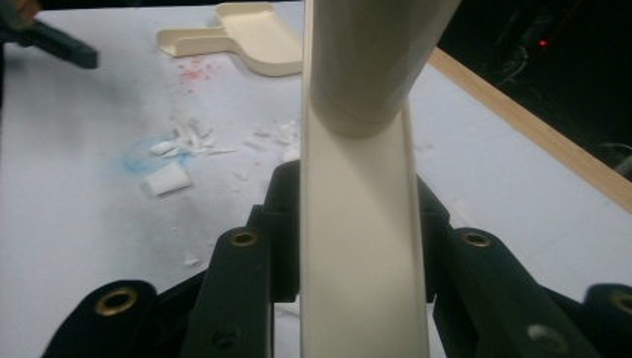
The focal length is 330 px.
Input: From the camera, how far is the spot at pixel x=509, y=270 (centimetres)? Digits only.
Output: 6.2
Input: Tell me the distance between the spot at pixel x=48, y=27 and the spot at pixel x=207, y=151. Measure in centimetres. Digits only.
Output: 14.1
Input: Work out how far the spot at pixel x=48, y=27 is from the camera's viewpoint. Measure in centimetres. Digits only.
Output: 23.4
Input: distance camera the spot at pixel x=55, y=54
Measure in centimetres. Digits only.
Output: 24.0
